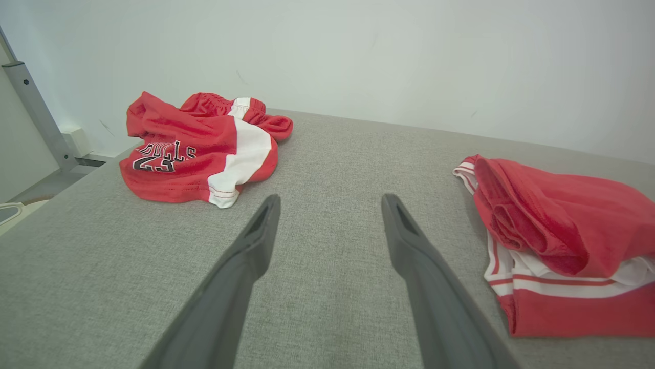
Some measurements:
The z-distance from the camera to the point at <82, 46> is 61.0 cm.
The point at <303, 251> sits 21.0 cm from the camera.
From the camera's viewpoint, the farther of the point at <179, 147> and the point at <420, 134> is the point at <420, 134>.
